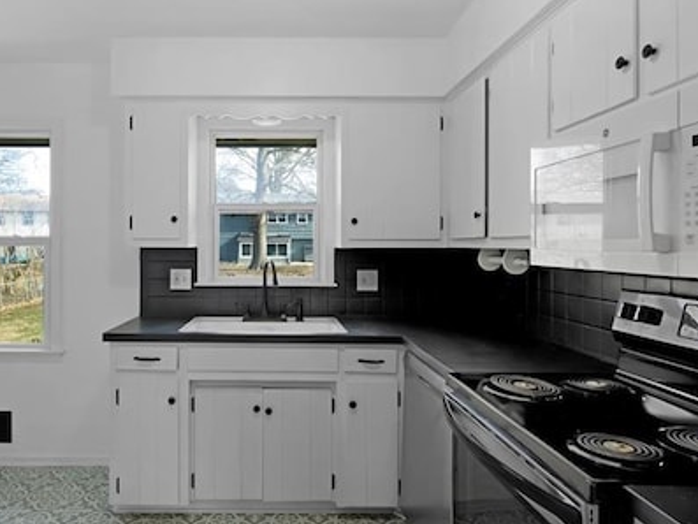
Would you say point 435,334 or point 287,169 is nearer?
point 435,334

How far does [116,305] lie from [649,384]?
2686 millimetres

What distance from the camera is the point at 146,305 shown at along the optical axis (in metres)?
3.08

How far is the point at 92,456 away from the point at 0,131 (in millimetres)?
2089

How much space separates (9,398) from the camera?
9.89ft

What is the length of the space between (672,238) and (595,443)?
48 centimetres

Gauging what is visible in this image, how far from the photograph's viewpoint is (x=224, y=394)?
2532 millimetres

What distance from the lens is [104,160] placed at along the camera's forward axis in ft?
10.0

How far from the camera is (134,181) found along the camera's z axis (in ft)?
8.90

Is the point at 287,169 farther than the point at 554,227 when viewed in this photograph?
Yes

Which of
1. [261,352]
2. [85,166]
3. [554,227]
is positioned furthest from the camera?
[85,166]

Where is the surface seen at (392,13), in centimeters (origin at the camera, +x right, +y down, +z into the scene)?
(20, -120, 254)

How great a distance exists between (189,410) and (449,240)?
1605 mm

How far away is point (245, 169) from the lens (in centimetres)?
316

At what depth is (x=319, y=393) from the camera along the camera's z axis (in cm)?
260

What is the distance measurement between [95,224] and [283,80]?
1447 mm

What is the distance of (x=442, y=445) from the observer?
2079 millimetres

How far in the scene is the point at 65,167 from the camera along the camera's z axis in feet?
9.88

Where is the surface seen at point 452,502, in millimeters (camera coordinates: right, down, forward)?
(341, 822, 1925)

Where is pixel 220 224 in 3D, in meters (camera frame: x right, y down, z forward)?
(-0.80, -0.24, 3.14)

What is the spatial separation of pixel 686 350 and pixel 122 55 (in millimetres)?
2733

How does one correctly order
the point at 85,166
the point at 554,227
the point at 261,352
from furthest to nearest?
the point at 85,166
the point at 261,352
the point at 554,227
